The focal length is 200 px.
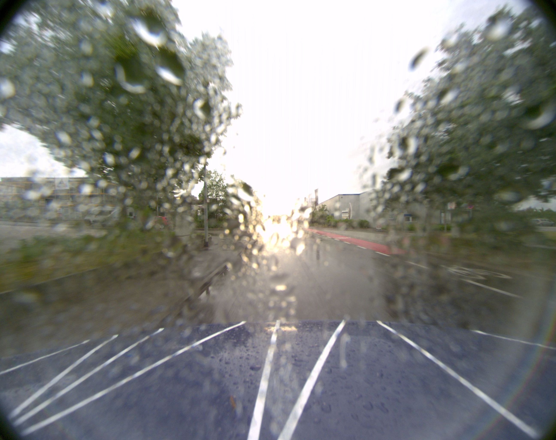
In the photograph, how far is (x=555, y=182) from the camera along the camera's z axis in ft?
24.9

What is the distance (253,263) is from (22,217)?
44747 millimetres

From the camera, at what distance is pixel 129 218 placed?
24682 millimetres

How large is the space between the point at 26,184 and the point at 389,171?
201ft

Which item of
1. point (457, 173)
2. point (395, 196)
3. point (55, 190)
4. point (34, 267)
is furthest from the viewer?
point (55, 190)

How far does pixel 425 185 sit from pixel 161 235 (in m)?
13.8

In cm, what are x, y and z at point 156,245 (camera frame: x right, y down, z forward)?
(-475, 89, 753)

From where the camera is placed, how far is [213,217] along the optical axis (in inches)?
1266

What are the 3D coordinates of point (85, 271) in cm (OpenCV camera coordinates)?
(-425, 108, 428)

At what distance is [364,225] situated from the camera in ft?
97.4

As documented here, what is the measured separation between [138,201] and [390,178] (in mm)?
14046

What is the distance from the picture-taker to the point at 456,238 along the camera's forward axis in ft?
34.4

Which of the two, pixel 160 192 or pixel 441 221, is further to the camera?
pixel 441 221

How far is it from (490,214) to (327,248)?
6461mm

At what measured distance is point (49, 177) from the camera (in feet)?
116

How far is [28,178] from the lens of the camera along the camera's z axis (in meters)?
34.8

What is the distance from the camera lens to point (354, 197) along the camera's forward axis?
116 ft

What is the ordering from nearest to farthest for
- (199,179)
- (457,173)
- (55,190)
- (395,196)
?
(457,173) < (395,196) < (199,179) < (55,190)

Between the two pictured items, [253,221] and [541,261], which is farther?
[253,221]

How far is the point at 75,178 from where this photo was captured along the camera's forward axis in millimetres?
35505

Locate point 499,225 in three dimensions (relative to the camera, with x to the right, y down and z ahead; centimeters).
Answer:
(763, 10, 674)

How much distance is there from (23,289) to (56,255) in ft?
8.50

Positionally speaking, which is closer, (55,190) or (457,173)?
(457,173)
